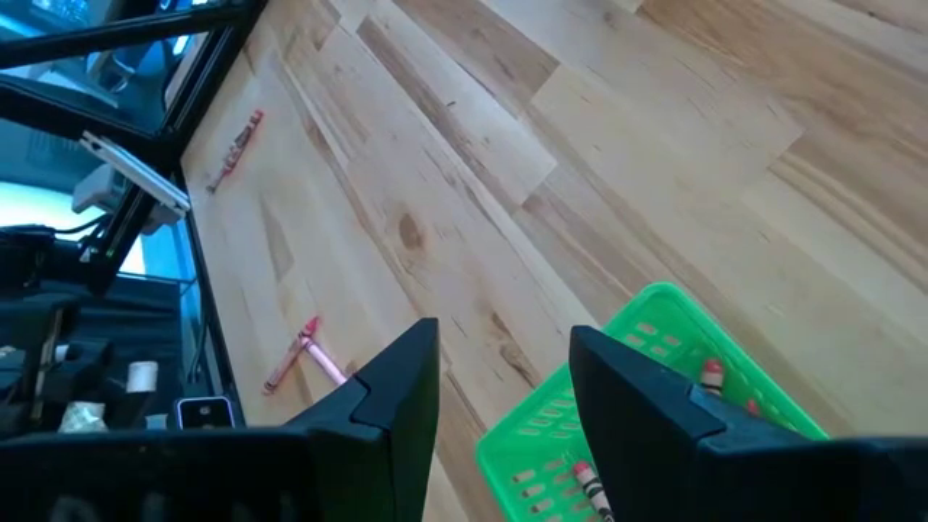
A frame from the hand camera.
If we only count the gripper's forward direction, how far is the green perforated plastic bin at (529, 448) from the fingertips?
About 3 inches
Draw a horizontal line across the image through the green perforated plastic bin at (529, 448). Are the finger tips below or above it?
Above
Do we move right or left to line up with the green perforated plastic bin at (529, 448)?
Right
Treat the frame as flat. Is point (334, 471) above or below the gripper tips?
Below
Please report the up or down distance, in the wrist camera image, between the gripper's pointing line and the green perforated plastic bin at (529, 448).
Down: 4 inches
